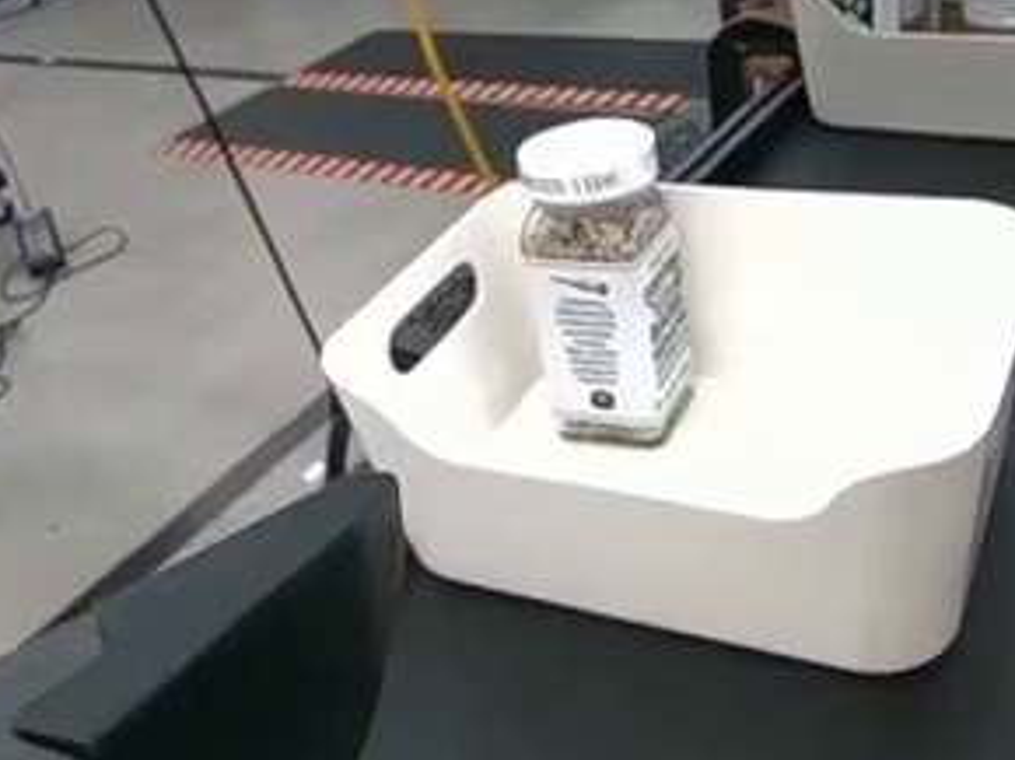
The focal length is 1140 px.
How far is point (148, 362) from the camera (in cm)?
220.9
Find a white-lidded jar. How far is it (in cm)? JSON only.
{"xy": [600, 243], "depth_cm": 37.2}
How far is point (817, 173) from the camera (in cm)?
58.3
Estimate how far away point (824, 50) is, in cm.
59.9
